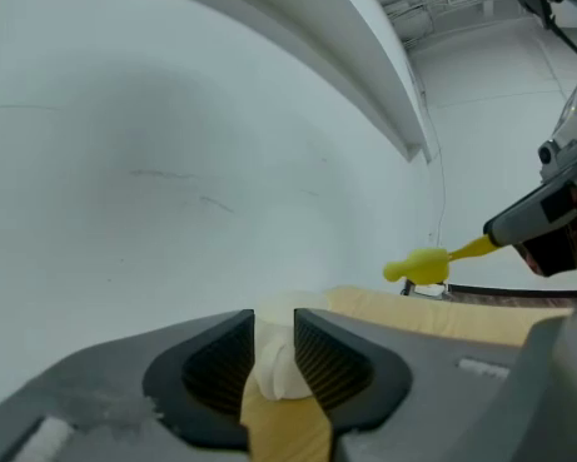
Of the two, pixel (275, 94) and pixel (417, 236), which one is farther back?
pixel (417, 236)
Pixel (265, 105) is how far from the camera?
311 mm
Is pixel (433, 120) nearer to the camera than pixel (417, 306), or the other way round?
pixel (417, 306)
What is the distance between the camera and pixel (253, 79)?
284 mm
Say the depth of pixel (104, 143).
143 mm
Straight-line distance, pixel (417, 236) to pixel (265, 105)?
1745 mm
